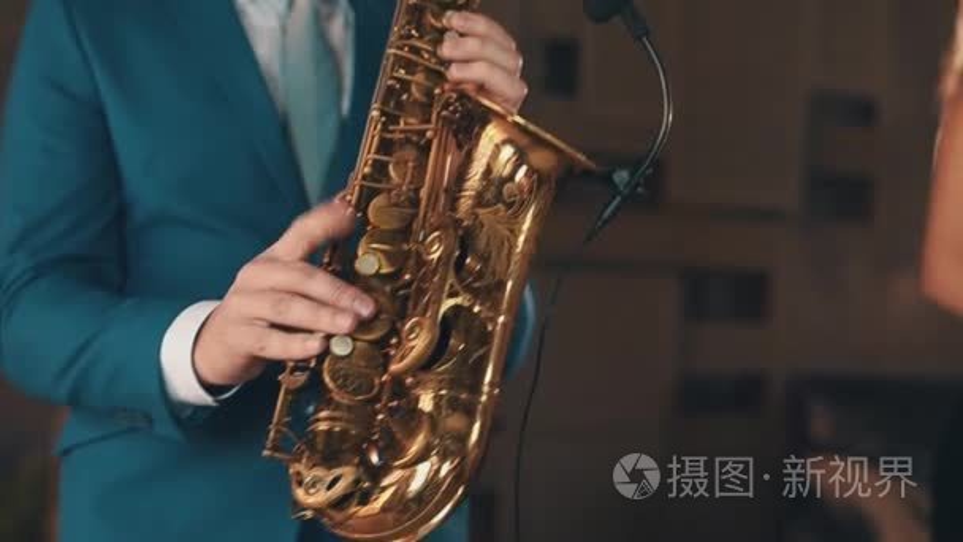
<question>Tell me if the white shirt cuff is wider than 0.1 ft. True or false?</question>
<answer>true</answer>
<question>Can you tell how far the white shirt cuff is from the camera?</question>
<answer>5.2 ft</answer>
